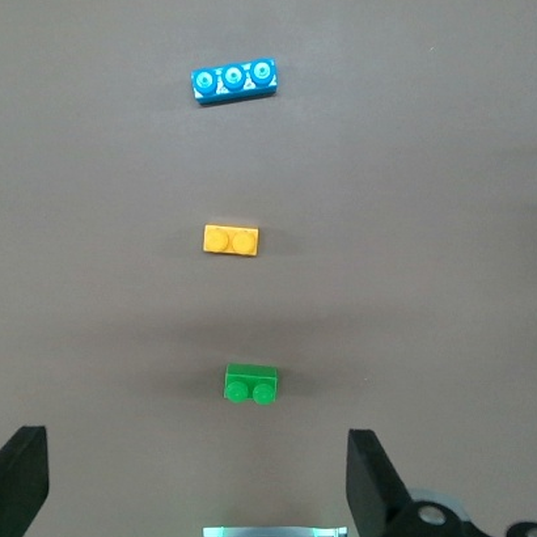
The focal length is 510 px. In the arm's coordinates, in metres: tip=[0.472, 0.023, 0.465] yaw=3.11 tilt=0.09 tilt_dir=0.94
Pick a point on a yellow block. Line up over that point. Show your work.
Yellow block: at (237, 241)
Spot straight below the gripper: (242, 239)
Gap right in the image: about -0.006 m
Gap up in the image: about -0.002 m
Image right, in the arm's axes = (cos(yaw), sin(yaw)) = (cos(3.11), sin(3.11)) = (-1.000, 0.032)
Image up, in the arm's axes = (-sin(yaw), cos(yaw)) = (-0.032, -1.000)
Move = gap right * image right + gap up * image up = -0.006 * (-1.000, 0.032) + (-0.002) * (-0.032, -1.000) = (0.006, 0.002) m
Goal = tip + move = (0.472, 0.023) + (0.006, 0.002) = (0.478, 0.025) m
Distance to move = sqrt(0.006^2 + 0.002^2) = 0.006 m
Lined up before moving (within 0.02 m)? 0.006 < 0.02, so yes
